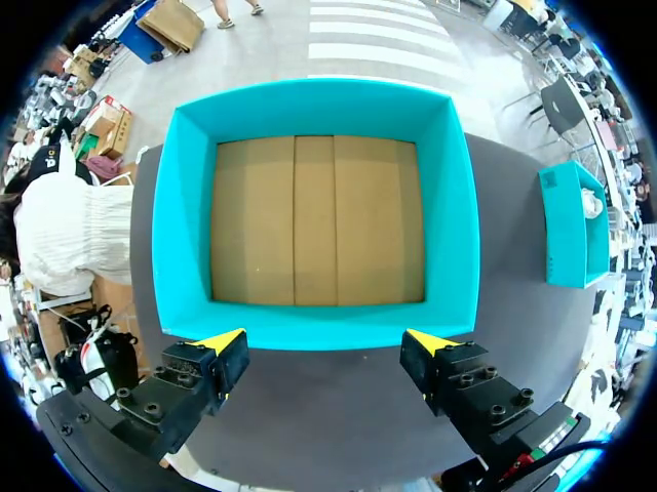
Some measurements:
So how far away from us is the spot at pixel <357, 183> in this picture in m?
0.33

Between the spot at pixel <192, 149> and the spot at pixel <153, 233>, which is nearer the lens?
spot at pixel <153, 233>

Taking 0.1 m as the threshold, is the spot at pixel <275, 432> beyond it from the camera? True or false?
true

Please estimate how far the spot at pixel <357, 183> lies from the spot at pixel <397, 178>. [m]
0.07

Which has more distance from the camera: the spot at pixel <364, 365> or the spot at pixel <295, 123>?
spot at pixel <364, 365>

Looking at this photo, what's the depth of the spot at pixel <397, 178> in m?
0.33

